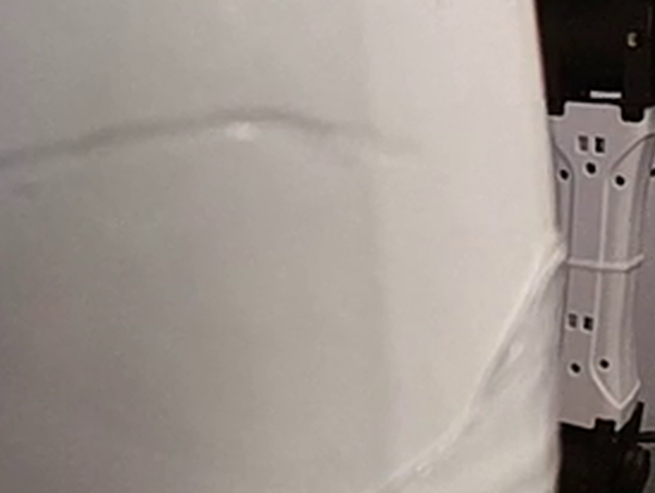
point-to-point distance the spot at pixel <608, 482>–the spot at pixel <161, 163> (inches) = 19.6
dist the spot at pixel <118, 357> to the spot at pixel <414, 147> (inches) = 1.0
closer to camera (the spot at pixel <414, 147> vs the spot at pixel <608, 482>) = spot at pixel <414, 147>
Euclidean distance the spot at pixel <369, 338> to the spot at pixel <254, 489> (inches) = 0.5
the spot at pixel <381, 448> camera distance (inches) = 2.2
